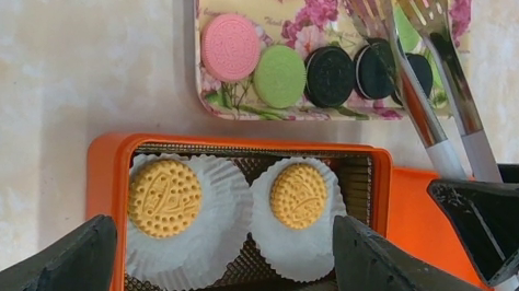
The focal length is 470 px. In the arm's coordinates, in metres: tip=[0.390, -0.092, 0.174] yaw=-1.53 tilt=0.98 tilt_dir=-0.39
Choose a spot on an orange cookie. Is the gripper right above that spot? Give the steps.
Orange cookie: pixel (164, 197)
Spot straight below the gripper: (110, 198)
Gap right in the image ~ 0.045 m
Gap up in the image ~ -0.005 m
Image right, in the arm's axes = (cos(yaw), sin(yaw)) = (cos(-1.53), sin(-1.53)) = (0.041, -0.999)
Image up, in the arm's axes = (-sin(yaw), cos(yaw)) = (0.999, 0.041)
Move = gap right * image right + gap up * image up = 0.045 * (0.041, -0.999) + (-0.005) * (0.999, 0.041) = (-0.003, -0.045) m
New position = tip + move = (0.390, -0.092) + (-0.003, -0.045) = (0.387, -0.137) m
Length of the move = sqrt((-0.003)**2 + (-0.045)**2) = 0.045 m
Lined up (within 0.02 m)? 0.045 >= 0.02, so no
